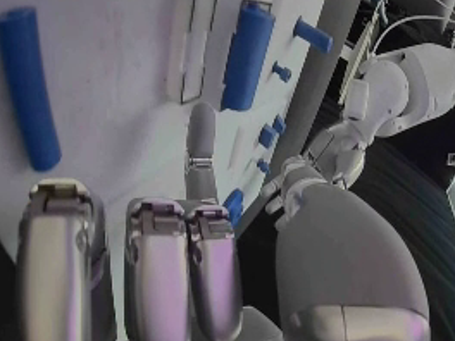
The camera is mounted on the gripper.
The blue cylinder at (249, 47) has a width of 2.3 cm.
